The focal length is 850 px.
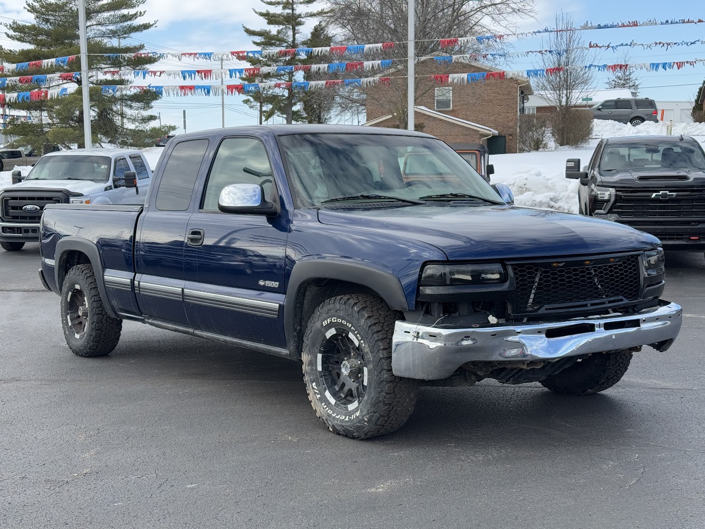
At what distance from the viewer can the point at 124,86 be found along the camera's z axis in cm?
3098

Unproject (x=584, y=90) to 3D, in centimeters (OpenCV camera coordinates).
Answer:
(1258, -944, 4609)

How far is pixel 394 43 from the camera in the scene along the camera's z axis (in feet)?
81.4

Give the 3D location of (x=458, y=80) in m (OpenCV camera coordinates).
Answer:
(3.36, -5.81, 26.92)

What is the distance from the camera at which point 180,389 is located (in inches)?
244

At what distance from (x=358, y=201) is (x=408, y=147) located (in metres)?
0.91

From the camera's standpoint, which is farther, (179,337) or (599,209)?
(599,209)

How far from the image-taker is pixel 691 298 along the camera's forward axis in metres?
10.2

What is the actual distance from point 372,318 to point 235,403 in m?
1.55

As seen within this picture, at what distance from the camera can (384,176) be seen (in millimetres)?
5688

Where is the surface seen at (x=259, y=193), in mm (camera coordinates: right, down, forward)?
(-577, -436, 5262)

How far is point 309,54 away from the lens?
50812 millimetres

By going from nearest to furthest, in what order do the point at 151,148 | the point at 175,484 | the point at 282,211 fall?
1. the point at 175,484
2. the point at 282,211
3. the point at 151,148

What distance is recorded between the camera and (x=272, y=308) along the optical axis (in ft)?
17.3

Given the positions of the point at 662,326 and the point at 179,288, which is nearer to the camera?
the point at 662,326

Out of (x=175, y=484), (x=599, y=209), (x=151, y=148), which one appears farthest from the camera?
(x=151, y=148)

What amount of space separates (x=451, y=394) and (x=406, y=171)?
160 centimetres

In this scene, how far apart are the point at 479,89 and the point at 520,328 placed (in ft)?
146

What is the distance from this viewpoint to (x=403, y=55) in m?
38.4

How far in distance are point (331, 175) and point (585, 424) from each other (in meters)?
2.24

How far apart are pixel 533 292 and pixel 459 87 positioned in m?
44.6

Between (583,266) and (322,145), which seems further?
(322,145)

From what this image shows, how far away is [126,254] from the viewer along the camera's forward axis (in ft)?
21.6
